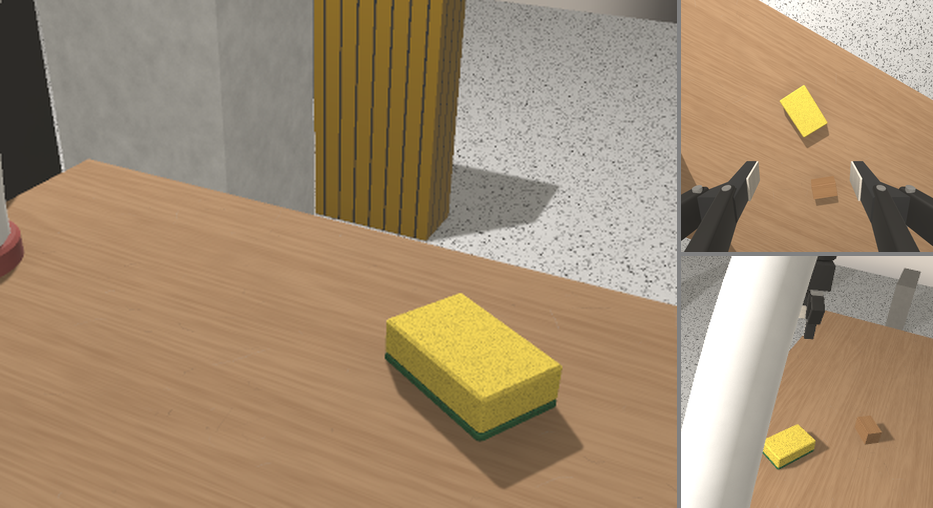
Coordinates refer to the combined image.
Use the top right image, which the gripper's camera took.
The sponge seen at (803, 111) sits 39 cm from the camera.
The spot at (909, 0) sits 115 cm from the camera.
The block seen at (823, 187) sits 43 cm from the camera.
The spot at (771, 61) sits 39 cm from the camera.
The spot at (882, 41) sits 120 cm from the camera.
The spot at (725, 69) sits 40 cm from the camera.
